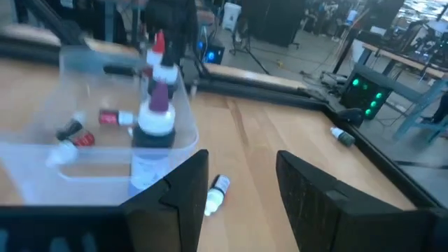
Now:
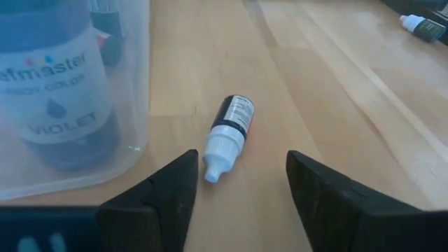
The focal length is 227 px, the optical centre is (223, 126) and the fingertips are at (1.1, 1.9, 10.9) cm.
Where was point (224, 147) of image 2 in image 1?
[213, 200]
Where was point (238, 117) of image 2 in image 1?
[221, 186]
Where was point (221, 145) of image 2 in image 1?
[212, 199]
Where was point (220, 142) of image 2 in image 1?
[212, 197]
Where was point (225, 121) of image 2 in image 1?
[215, 187]
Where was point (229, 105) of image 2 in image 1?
[218, 179]
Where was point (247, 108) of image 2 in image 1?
[226, 182]
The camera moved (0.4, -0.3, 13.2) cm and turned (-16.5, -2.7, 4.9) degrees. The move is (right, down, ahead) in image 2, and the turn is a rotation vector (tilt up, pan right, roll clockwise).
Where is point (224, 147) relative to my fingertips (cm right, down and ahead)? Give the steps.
In image 1: (213, 200)
Lens distortion: small, but the point shifts too little to triangulate reliably
Depth by eye ≈ 10.1 cm
Right of the camera = (x - centre x) × depth / focal length = (224 - 223) × 10.1 / 227 = 0.0 cm
Down from the camera = (y - centre y) × depth / focal length = (147 - 126) × 10.1 / 227 = 0.9 cm
From the fingertips = (right, down, depth) - fingertips = (0.0, 0.9, 10.1) - (1.1, 1.9, 10.9) = (-1.1, -1.0, -0.8) cm
Between the fingers? maybe
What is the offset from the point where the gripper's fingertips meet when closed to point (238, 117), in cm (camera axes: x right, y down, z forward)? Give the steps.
In image 1: (221, 186)
Lens distortion: small
Corrected for the turn = (221, 186) rotated by (16.5, 2.7, -4.9) degrees = (234, 119)
Shift in x = 234 - 238 = -4 px, too small to triangulate
Depth by eye ≈ 11.1 cm
Right of the camera = (x - centre x) × depth / focal length = (238 - 223) × 11.1 / 227 = 0.7 cm
Down from the camera = (y - centre y) × depth / focal length = (117 - 126) × 11.1 / 227 = -0.4 cm
From the fingertips = (right, down, depth) - fingertips = (0.7, -0.4, 11.1) - (1.1, 1.9, 10.9) = (-0.4, -2.3, 0.2) cm
Between the fingers? no
